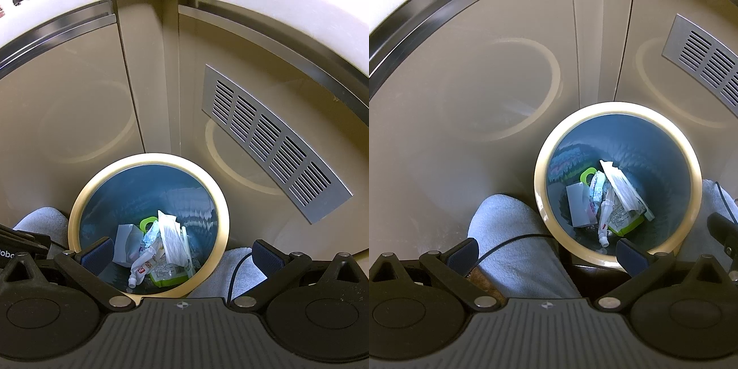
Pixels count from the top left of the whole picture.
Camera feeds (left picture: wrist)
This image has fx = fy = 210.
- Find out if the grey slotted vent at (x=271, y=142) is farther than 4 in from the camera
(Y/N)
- Y
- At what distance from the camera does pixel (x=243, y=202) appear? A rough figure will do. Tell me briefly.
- 14 in.
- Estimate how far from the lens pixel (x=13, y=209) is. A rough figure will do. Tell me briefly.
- 13 in from the camera.
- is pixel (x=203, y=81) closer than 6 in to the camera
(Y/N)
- N
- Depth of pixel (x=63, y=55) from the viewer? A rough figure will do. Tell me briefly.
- 8 in from the camera.
